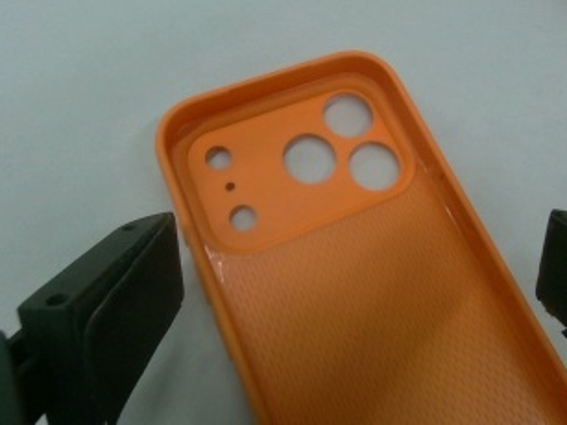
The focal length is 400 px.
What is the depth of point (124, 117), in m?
0.127
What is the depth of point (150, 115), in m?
0.128
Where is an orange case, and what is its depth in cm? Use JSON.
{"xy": [381, 327], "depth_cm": 11.0}
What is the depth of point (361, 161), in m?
0.130
